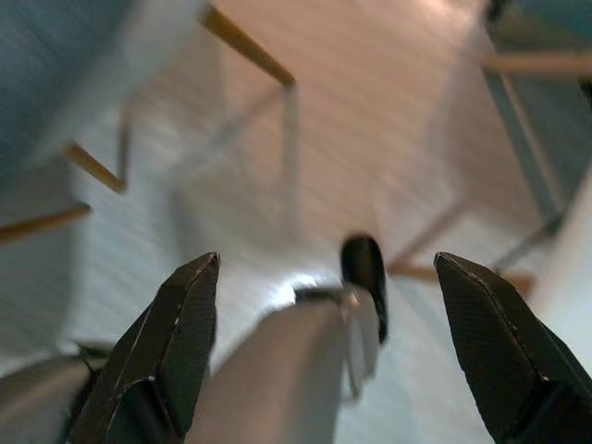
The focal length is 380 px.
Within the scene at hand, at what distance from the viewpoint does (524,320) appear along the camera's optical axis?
0.253ft

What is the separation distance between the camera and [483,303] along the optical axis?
0.084m

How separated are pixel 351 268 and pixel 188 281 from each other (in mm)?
464

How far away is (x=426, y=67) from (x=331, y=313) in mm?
393

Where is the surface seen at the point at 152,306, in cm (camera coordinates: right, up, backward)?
(-3.2, -1.9, -8.2)

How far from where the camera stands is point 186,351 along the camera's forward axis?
81mm

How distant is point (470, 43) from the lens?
51.3 cm

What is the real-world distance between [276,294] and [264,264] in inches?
1.99

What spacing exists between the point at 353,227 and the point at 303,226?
75 mm

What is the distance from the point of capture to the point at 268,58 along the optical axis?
457mm

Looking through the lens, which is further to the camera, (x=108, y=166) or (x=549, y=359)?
(x=108, y=166)

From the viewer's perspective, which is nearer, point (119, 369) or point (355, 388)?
point (119, 369)

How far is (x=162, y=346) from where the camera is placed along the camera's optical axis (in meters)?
0.072

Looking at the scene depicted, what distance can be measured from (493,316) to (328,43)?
53.4 cm

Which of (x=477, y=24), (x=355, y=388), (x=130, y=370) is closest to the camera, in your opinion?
(x=130, y=370)

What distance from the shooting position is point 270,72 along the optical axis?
48.8cm

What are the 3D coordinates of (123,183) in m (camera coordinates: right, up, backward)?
(-0.282, 0.056, -0.612)

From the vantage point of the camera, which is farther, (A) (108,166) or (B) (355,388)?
(A) (108,166)

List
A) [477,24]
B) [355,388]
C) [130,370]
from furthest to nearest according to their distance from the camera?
[477,24]
[355,388]
[130,370]

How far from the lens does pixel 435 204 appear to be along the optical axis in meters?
0.530

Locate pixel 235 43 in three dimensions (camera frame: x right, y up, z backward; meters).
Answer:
(-0.066, 0.188, -0.404)

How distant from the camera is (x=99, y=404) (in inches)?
2.53

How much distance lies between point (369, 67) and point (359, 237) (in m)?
0.242
